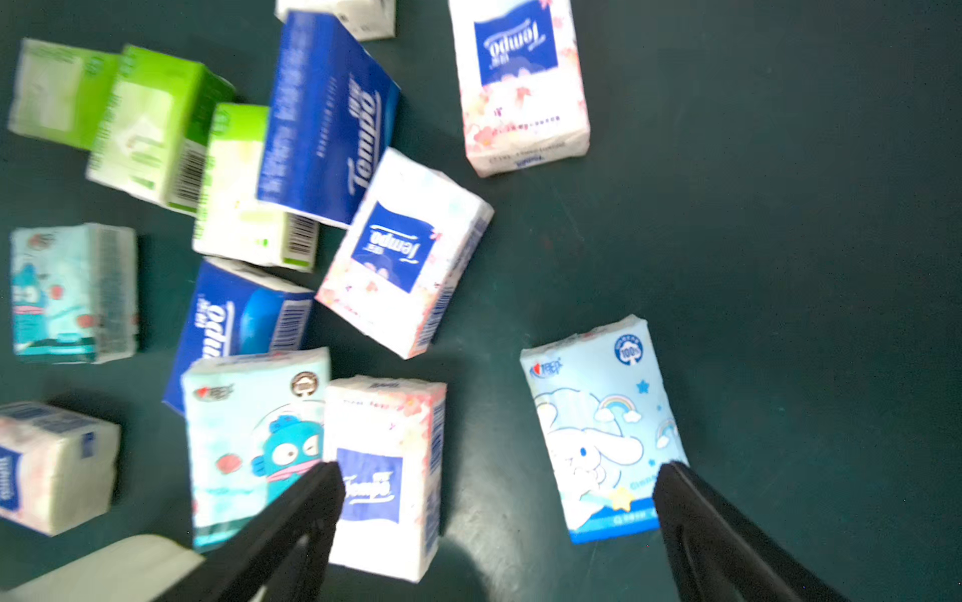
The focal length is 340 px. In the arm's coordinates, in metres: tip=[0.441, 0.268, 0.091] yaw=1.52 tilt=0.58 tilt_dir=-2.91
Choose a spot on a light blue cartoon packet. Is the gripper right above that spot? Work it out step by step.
Light blue cartoon packet: at (606, 419)
Going straight down, the gripper lands at: (523, 421)
Error right in the image ≈ 0.035 m
Error up in the image ≈ 0.010 m
Image right, in the arm's axes = (cos(yaw), sin(yaw)) = (cos(1.52), sin(1.52)) = (0.051, 0.999)
Image up, in the arm's axes = (-sin(yaw), cos(yaw)) = (-0.999, 0.051)
Move = error right * image right + error up * image up = 0.035 * (0.051, 0.999) + 0.010 * (-0.999, 0.051) = (-0.008, 0.035) m
New position = tip + move = (0.441, 0.268) + (-0.008, 0.035) = (0.433, 0.303) m
Length of the move = sqrt((-0.008)^2 + 0.035^2) = 0.036 m
Lined up (within 0.02 m)? 0.036 >= 0.02, so no
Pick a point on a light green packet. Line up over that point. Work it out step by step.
Light green packet: at (165, 95)
Going straight down, the gripper lands at: (523, 421)
Error right in the image ≈ -0.190 m
Error up in the image ≈ 0.160 m
Image right, in the arm's axes = (cos(yaw), sin(yaw)) = (cos(1.52), sin(1.52)) = (0.051, 0.999)
Image up, in the arm's axes = (-sin(yaw), cos(yaw)) = (-0.999, 0.051)
Move = error right * image right + error up * image up = -0.190 * (0.051, 0.999) + 0.160 * (-0.999, 0.051) = (-0.170, -0.182) m
New position = tip + move = (0.441, 0.268) + (-0.170, -0.182) = (0.271, 0.086) m
Length of the move = sqrt((-0.170)^2 + (-0.182)^2) = 0.249 m
Already lined up (within 0.02 m)? 0.249 >= 0.02, so no
